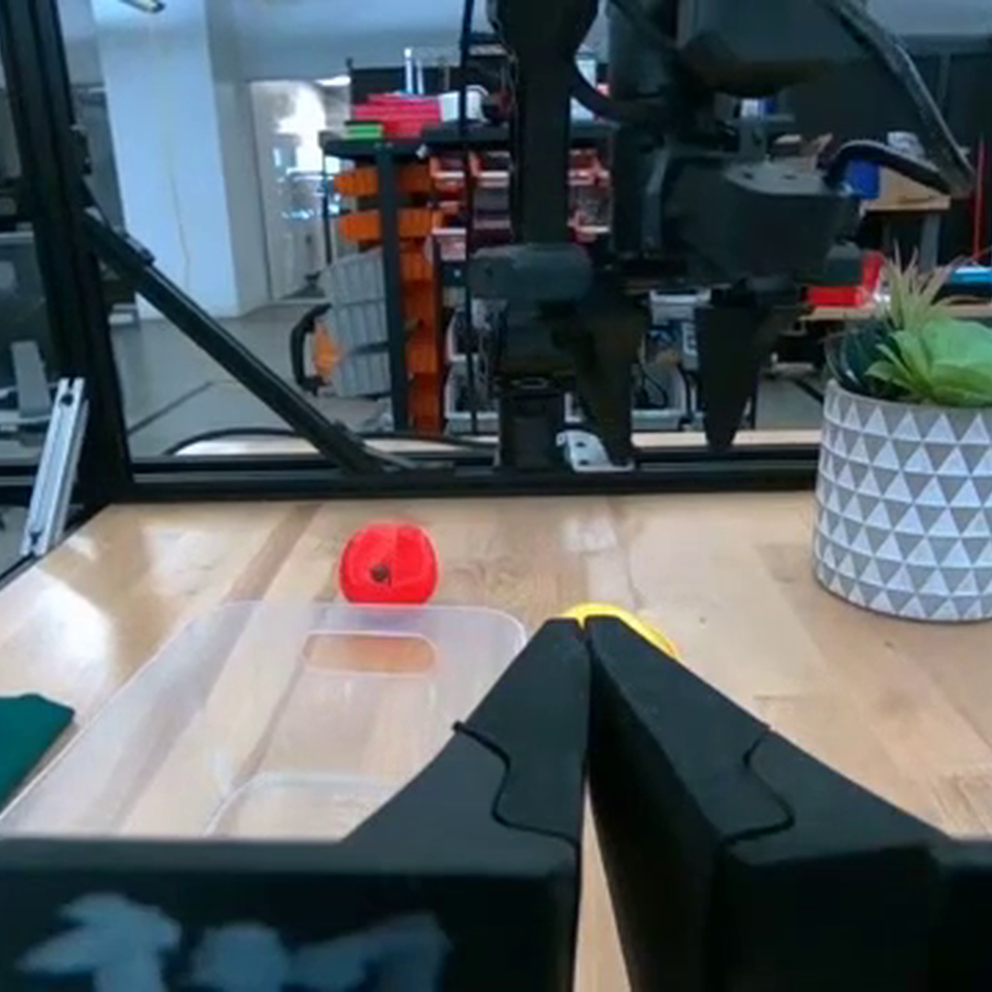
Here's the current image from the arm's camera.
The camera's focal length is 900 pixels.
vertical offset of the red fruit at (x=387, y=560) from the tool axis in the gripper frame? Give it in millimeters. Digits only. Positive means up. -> -162
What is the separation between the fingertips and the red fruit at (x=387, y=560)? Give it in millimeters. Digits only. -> 421
